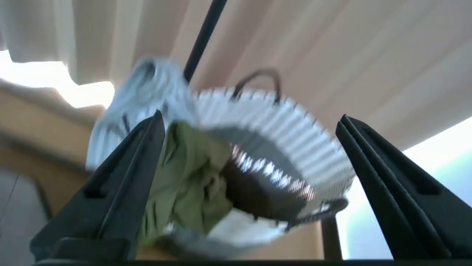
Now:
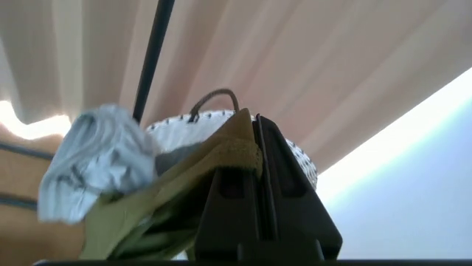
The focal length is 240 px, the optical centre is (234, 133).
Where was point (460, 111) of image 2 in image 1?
out of view
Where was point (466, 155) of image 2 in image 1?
out of view
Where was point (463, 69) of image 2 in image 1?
out of view
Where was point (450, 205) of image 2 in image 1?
out of view
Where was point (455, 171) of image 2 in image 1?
out of view
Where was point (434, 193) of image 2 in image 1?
out of view
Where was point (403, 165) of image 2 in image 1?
[450, 179]
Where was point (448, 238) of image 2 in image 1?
out of view
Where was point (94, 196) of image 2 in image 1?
hidden
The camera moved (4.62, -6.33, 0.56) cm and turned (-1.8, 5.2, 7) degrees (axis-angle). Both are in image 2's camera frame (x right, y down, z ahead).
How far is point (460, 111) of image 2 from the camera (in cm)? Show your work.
Match in image 1: out of view, so can't triangulate
Depth ≈ 64.7 cm
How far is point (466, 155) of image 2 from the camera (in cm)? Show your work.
Match in image 1: out of view, so can't triangulate
Depth ≈ 61.6 cm
